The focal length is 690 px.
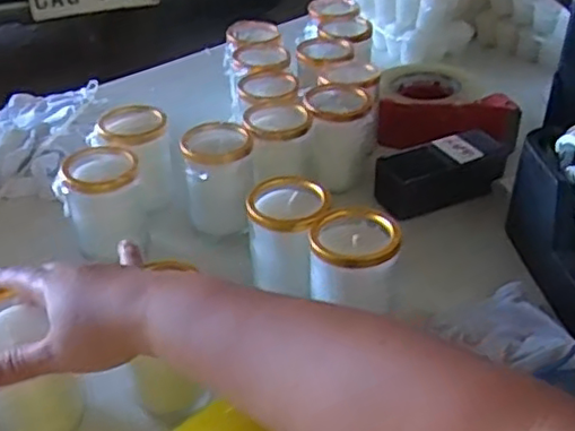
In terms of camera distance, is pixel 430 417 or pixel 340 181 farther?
pixel 340 181

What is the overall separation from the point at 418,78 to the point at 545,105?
0.516ft

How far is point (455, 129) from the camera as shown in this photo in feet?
2.452

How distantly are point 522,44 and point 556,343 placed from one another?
643 mm

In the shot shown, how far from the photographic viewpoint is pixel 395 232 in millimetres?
523

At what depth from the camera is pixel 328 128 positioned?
69.3 cm

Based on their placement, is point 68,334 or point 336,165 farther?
point 336,165

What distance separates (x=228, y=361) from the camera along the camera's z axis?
354 millimetres

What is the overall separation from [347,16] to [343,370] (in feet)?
2.305

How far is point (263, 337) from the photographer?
34.9cm

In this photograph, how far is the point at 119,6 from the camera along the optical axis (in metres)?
2.265

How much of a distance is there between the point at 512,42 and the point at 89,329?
0.845m

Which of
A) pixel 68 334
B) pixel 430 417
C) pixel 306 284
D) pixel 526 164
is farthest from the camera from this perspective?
pixel 526 164

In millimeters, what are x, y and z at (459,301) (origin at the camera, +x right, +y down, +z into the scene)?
(146, 73, 596)

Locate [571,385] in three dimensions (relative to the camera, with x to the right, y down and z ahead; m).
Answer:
(0.200, 0.120, 0.499)

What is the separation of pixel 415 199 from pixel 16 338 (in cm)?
40.7

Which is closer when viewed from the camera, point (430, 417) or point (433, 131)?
point (430, 417)

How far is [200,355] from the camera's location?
363mm

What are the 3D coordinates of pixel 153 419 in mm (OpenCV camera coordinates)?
(-98, 149, 506)

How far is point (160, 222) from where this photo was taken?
2.227ft

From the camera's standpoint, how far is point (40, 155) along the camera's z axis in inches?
29.55

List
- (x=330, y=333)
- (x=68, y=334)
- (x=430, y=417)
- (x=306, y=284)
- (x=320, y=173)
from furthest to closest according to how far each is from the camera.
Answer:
(x=320, y=173)
(x=306, y=284)
(x=68, y=334)
(x=330, y=333)
(x=430, y=417)

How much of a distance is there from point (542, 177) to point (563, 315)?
4.55 inches
